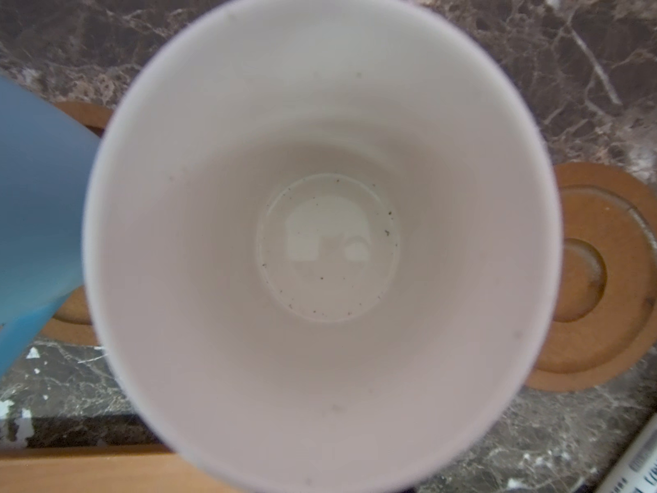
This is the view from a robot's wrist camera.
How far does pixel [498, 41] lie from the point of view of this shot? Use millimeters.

around 137 millimeters

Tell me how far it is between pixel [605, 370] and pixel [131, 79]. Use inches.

around 11.0 inches

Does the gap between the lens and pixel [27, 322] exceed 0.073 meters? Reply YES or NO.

YES

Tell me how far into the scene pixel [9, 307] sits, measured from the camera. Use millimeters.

around 83 millimeters

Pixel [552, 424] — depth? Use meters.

around 0.157 meters

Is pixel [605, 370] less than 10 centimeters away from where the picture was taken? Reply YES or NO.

NO

